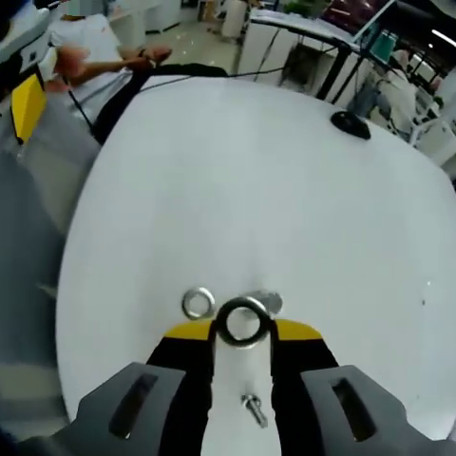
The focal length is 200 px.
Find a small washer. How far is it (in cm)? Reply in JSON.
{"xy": [195, 292], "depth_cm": 20.3}
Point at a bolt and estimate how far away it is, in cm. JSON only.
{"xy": [252, 403], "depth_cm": 16.4}
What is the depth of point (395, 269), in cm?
25.8
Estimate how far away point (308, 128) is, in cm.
33.3
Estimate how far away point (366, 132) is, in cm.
35.2
